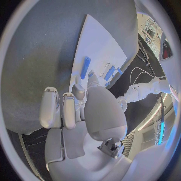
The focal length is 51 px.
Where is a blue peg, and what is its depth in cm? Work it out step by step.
Position in the image: (85, 67)
Endpoints: (82, 79), (88, 57)
Size in pixels = √((88 − 82)² + (79 − 57)²) = 23 px
Real size ≈ 5.0 cm
Distance = focal length × real size / size in pixels = 51 × 5.0 / 23 = 11.1 cm
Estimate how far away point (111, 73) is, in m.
0.198
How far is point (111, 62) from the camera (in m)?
0.196
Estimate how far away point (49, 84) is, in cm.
10.0
